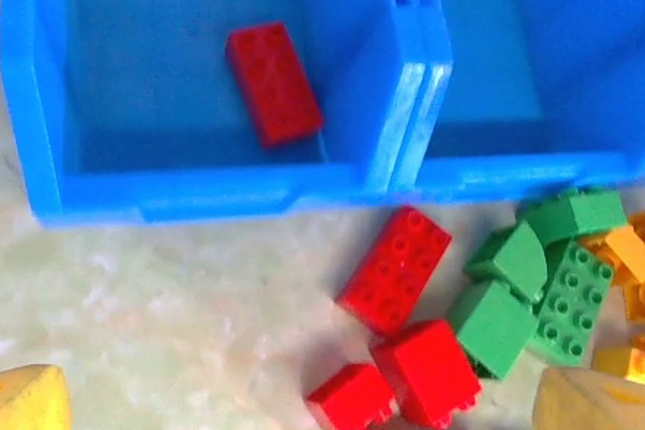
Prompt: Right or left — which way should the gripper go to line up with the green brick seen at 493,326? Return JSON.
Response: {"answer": "right"}

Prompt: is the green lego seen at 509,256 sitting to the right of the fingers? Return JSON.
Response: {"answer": true}

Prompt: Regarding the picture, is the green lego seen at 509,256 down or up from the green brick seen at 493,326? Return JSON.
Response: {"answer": "up"}

